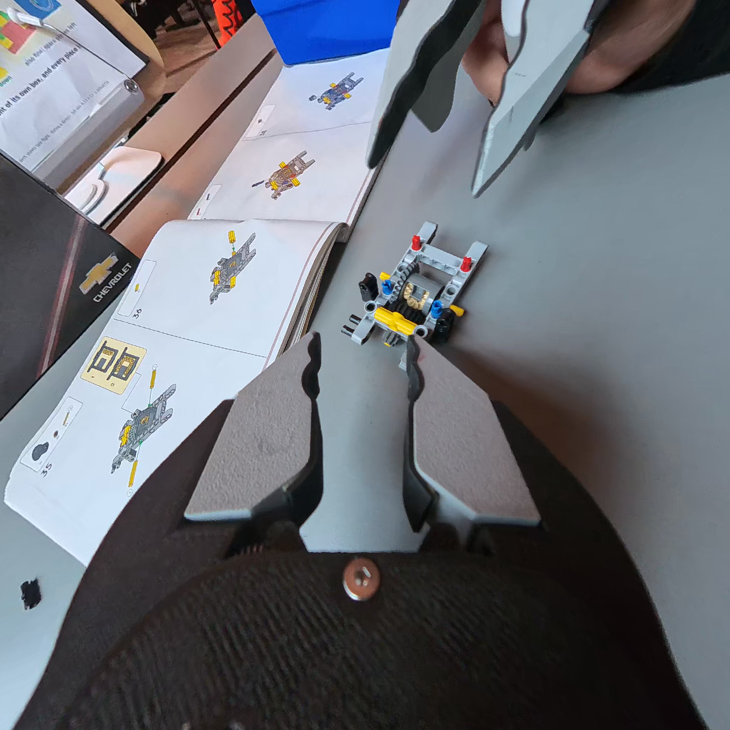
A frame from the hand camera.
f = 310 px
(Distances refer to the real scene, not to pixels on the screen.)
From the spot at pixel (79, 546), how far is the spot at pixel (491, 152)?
About 314mm.
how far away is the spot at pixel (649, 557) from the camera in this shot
About 114mm.
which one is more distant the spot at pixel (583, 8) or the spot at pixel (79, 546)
The spot at pixel (79, 546).
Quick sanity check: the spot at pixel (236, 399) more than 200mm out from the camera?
No.
